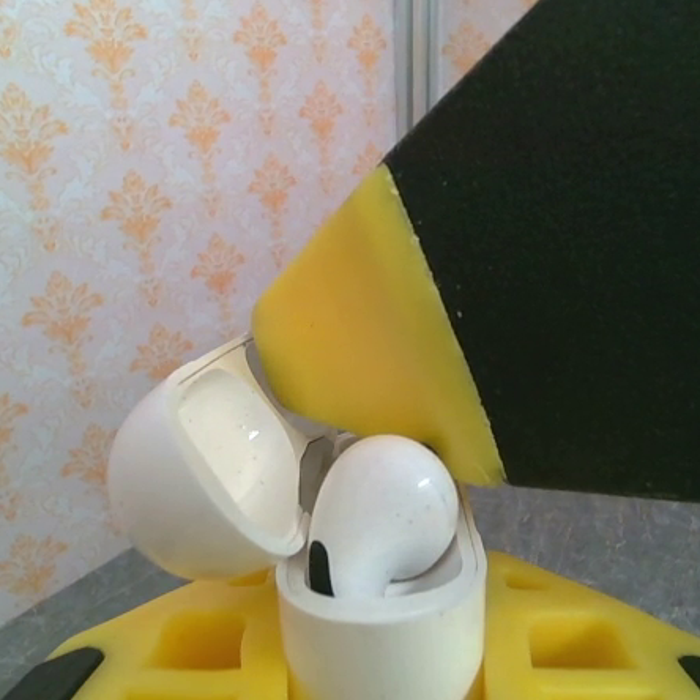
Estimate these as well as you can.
If you scanned the image starting at its right edge, which would you reach last, the rounded white earbud near (385,506) or the lid?
the lid
To have a horizontal scan of the image reach the lid before the rounded white earbud near (385,506), should it begin at the right or left edge?
left
